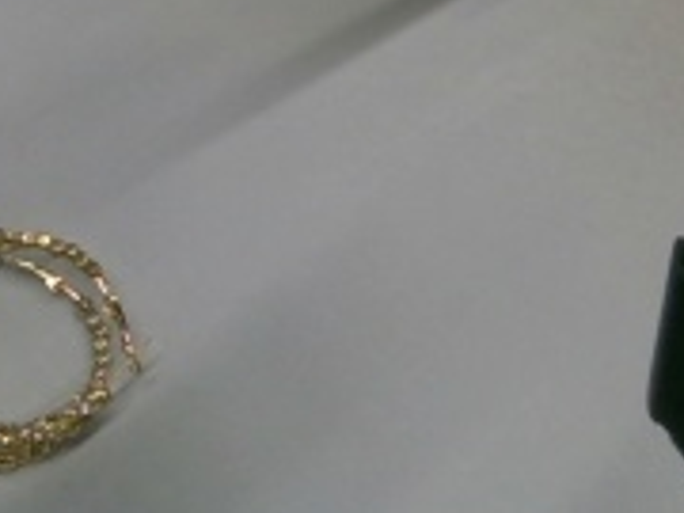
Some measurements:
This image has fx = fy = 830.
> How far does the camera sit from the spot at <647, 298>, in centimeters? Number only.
19.2
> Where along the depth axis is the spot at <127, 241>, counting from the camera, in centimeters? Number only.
16.8
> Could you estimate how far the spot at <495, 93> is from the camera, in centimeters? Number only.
21.6
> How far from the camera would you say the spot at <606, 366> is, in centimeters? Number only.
18.0
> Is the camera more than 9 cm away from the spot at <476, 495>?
yes
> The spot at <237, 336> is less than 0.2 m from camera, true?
yes
